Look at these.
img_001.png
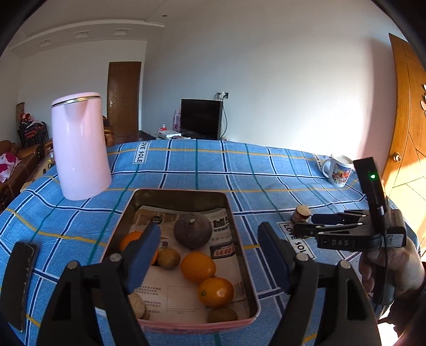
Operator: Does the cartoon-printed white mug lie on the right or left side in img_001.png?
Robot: Right.
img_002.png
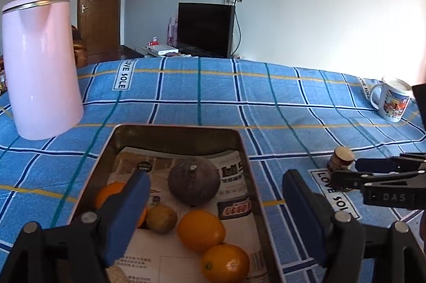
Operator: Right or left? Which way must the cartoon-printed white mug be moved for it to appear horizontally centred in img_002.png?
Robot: Left.
